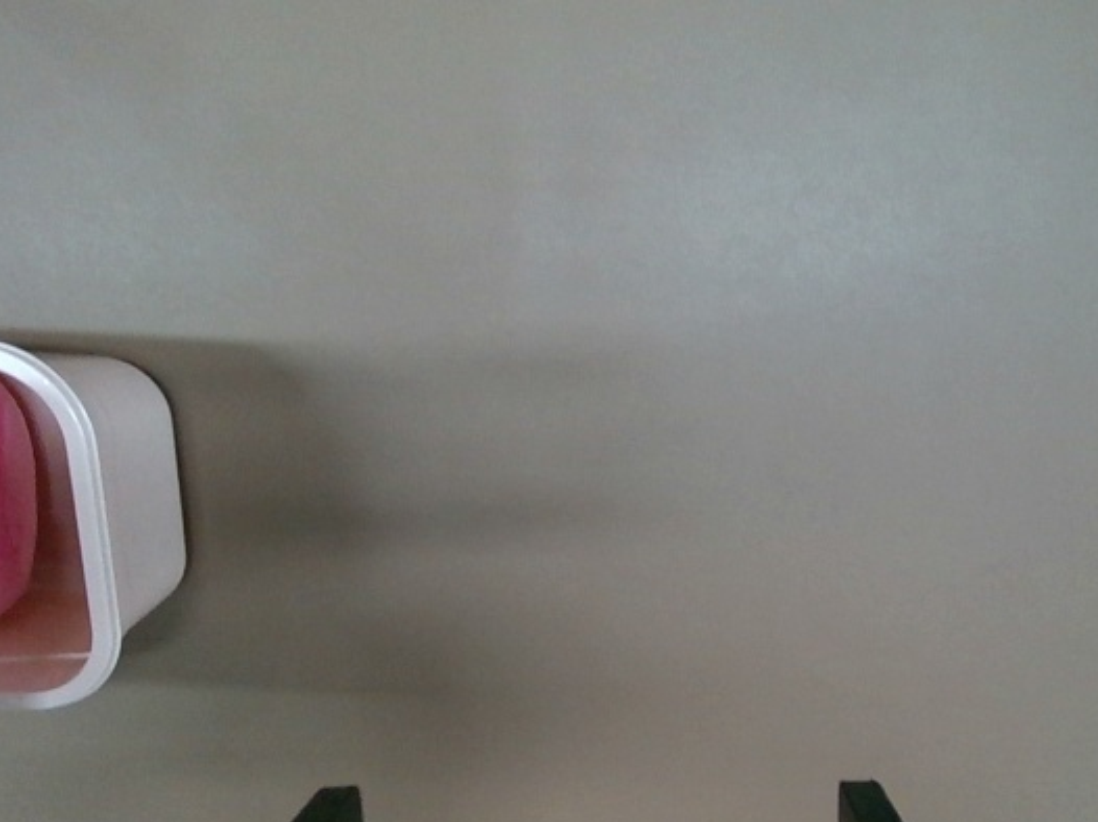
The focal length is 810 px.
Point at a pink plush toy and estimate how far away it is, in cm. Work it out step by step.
Pixel: (9, 453)
Edge pixels: (10, 393), (10, 608)
Span in pixels = 608 - 393 = 215 px
Actual span ≈ 15.1 cm
Distance = focal length * actual span / span in pixels = 810 * 15.1 / 215 = 56.9 cm
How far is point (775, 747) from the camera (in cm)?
69.2
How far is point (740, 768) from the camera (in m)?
0.698
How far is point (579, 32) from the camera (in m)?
0.541
